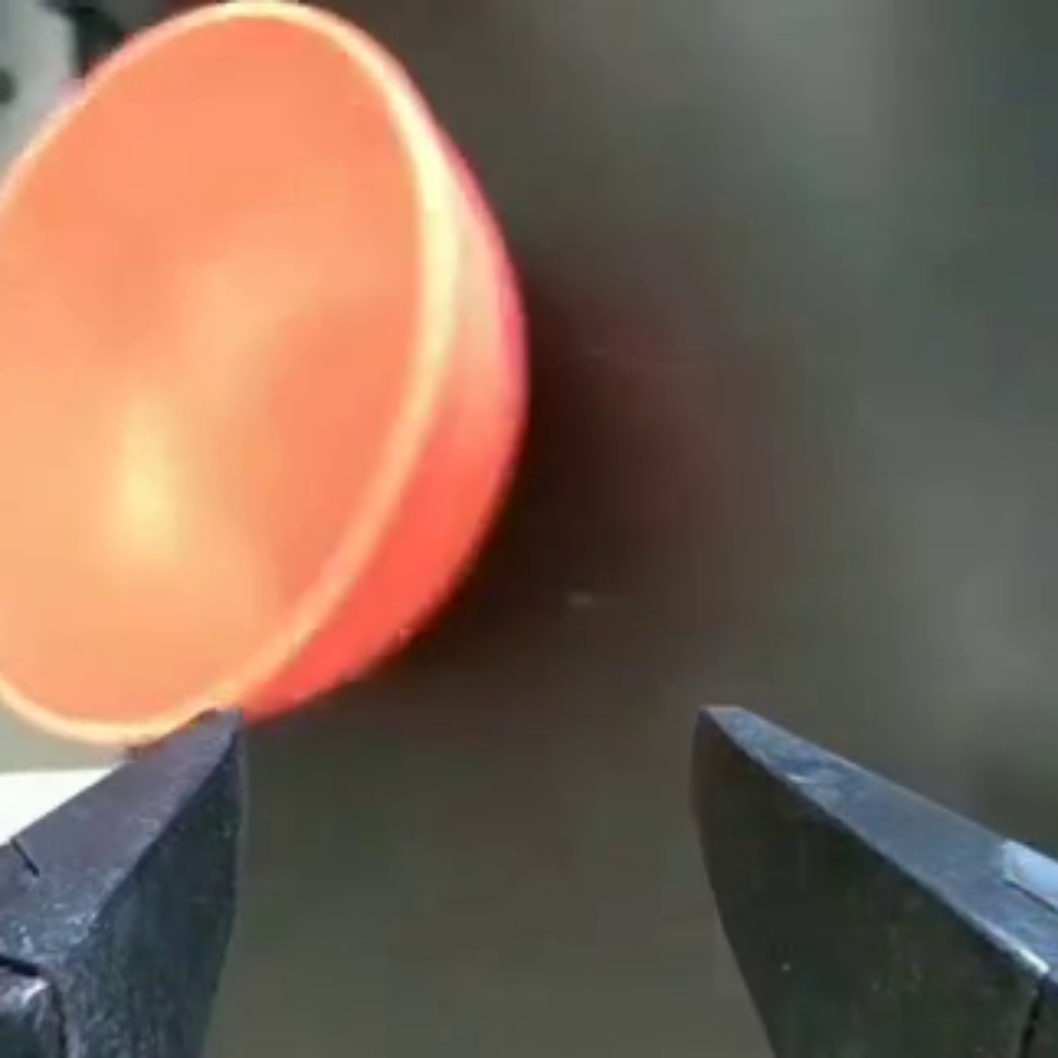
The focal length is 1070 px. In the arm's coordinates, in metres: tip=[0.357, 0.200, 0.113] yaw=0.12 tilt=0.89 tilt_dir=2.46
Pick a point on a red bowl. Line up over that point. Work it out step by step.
Red bowl: pixel (221, 414)
Where the gripper would land: (849, 802)
Error right in the image: about -0.140 m
Error up in the image: about 0.102 m
Image right, in the arm's axes = (cos(yaw), sin(yaw)) = (cos(0.12), sin(0.12)) = (0.993, 0.120)
Image up, in the arm's axes = (-sin(yaw), cos(yaw)) = (-0.120, 0.993)
Move = error right * image right + error up * image up = -0.140 * (0.993, 0.120) + 0.102 * (-0.120, 0.993) = (-0.151, 0.084) m
Target = tip + move = (0.357, 0.200) + (-0.151, 0.084) = (0.206, 0.284) m
Distance to move = sqrt((-0.151)^2 + 0.084^2) = 0.173 m
Lined up already (within 0.02 m)? 0.173 >= 0.02, so no
